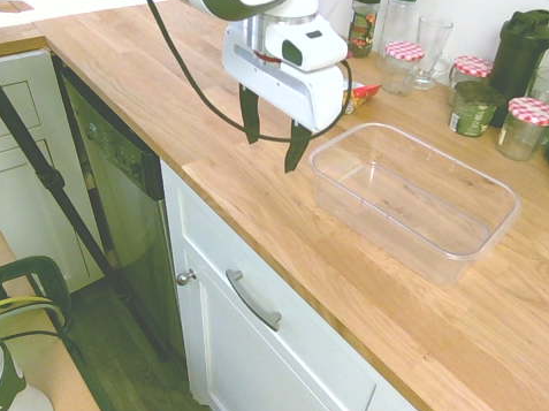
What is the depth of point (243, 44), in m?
0.58
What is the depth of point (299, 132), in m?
0.58
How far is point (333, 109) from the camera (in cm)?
53.3
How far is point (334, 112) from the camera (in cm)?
53.7
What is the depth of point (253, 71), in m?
0.59
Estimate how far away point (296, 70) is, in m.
0.51
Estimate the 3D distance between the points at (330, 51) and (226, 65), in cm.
19.1
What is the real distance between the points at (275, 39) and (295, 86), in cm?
6.3
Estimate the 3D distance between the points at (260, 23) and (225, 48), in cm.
12.8
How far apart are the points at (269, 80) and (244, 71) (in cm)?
5.3
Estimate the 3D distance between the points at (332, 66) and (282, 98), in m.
0.08
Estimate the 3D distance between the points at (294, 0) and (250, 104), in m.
0.18
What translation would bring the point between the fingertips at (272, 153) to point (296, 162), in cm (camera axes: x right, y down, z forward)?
3.6, 1.4, -3.2
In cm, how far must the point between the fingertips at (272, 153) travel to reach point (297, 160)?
5.2
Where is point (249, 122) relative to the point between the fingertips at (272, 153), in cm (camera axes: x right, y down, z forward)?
-3.3, -4.5, -0.5
